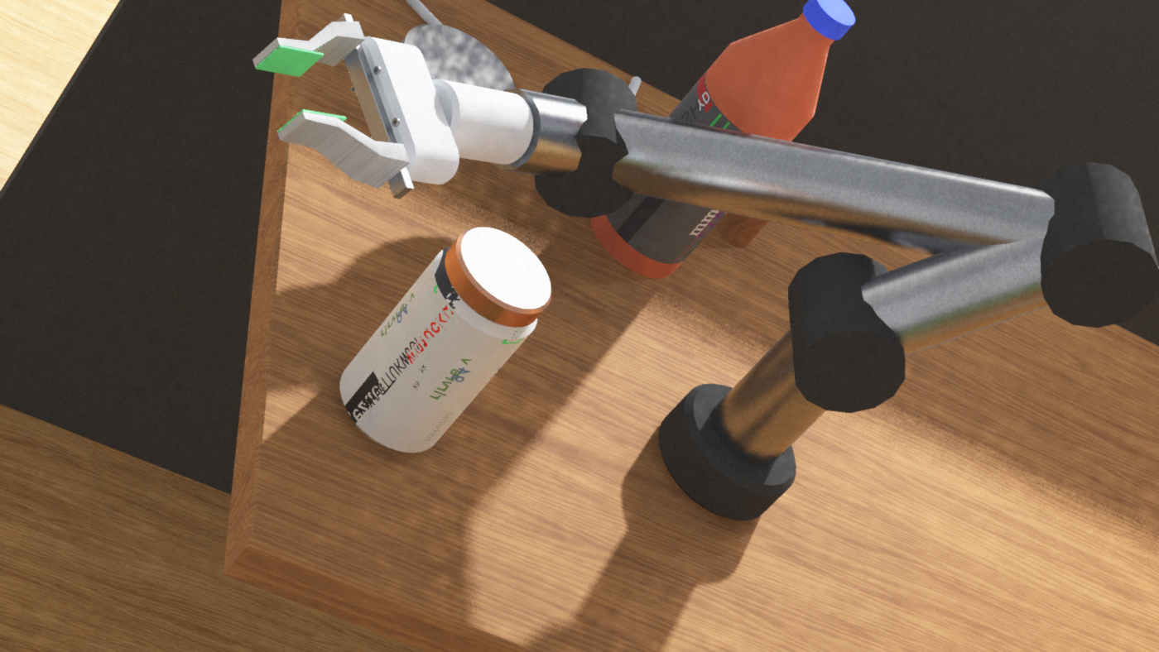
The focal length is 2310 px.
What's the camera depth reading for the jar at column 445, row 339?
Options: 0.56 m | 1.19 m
1.19 m
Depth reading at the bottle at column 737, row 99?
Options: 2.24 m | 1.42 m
1.42 m
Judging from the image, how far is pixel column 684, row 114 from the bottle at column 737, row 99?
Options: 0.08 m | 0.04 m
0.04 m
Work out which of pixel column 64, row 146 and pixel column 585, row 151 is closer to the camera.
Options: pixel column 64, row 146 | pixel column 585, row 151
pixel column 585, row 151
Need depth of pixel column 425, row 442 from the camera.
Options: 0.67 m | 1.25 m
1.25 m
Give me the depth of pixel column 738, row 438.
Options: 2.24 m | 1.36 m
1.36 m
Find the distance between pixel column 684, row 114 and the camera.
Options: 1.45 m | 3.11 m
1.45 m
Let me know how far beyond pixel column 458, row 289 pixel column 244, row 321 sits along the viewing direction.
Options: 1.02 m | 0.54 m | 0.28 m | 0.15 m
1.02 m
